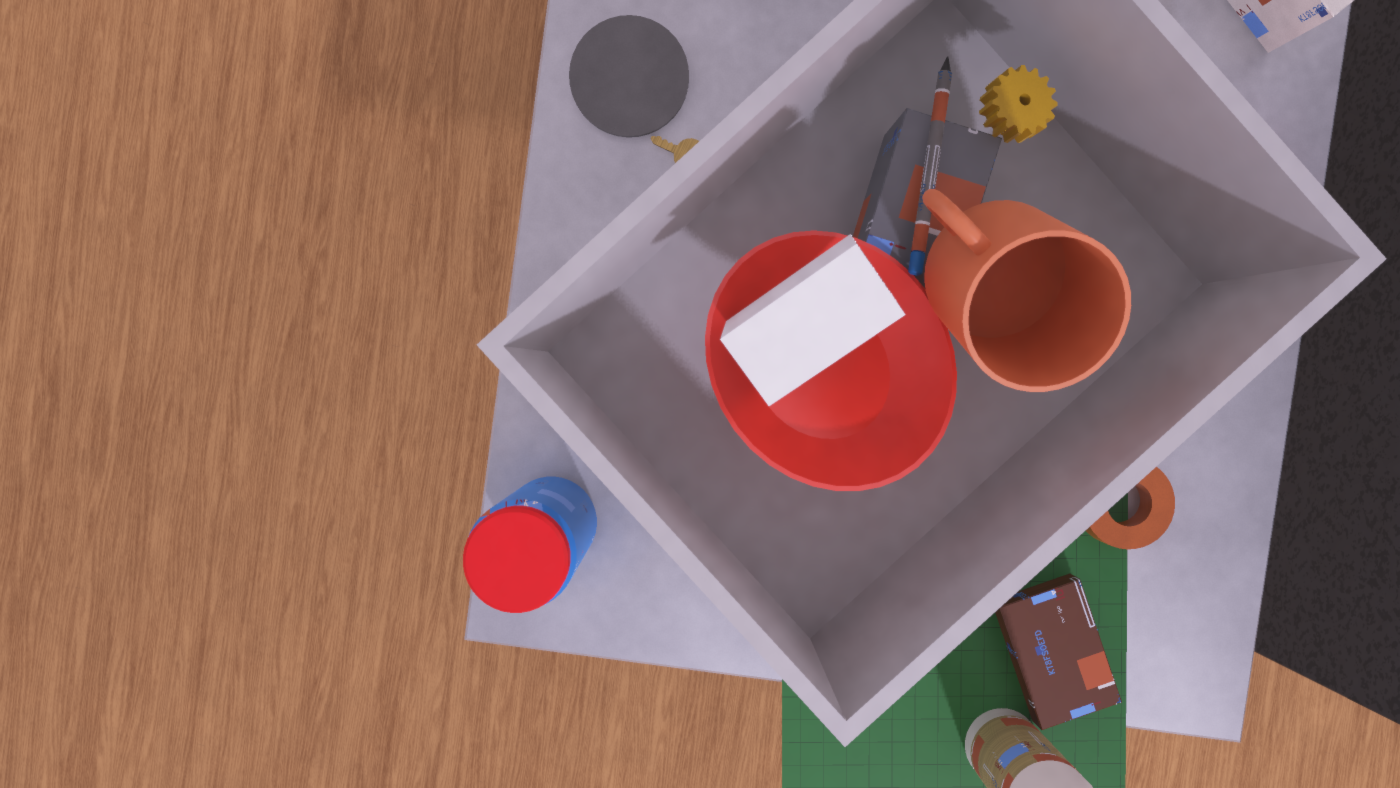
Operator: The pen near column 930, row 168 — depth? In cm, please. No need to be exact.
Robot: 62cm.
Operator: What gripper opening do I need for the mug near column 1026, row 294? In cm, please. No need to be exact.
Robot: 11cm.
Operator: The box near column 1057, row 652 or the jar near column 529, row 545: which one is farther away from the camera?
Robot: The box.
